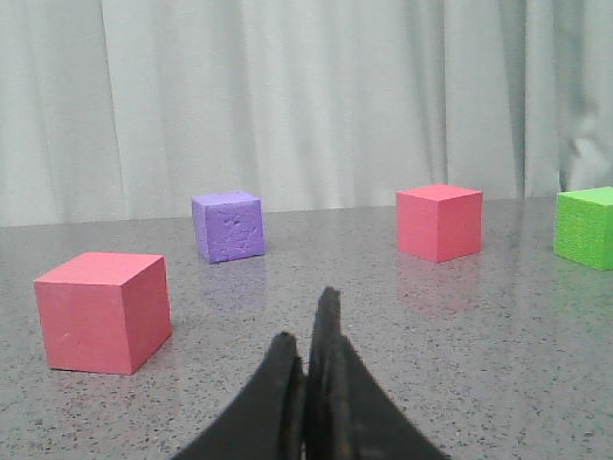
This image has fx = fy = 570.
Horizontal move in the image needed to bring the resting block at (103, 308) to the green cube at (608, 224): right.
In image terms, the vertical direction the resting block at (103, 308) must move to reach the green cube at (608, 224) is up.
